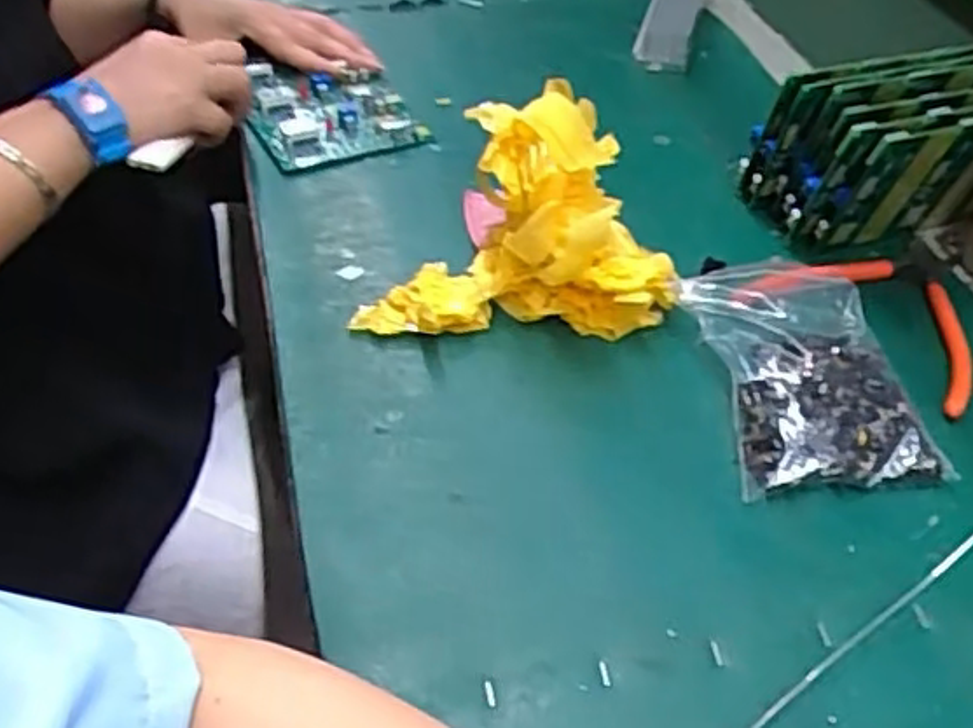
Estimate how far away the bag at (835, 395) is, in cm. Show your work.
Edges: (777, 259), (850, 487)
Real span ~ 12.2 cm
Apparent span = sqrt((850 - 777)**2 + (487 - 259)**2) = 239 px
Focal length ~ 1020 px
Distance from the camera = focal length * real span / apparent span = 1020 * 12.2 / 239 = 52.1 cm
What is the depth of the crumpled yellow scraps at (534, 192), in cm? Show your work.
Edges: (358, 307), (672, 307)
Real span ~ 16.6 cm
Apparent span = 672 - 358 = 314 px
Distance from the camera = focal length * real span / apparent span = 1020 * 16.6 / 314 = 53.9 cm
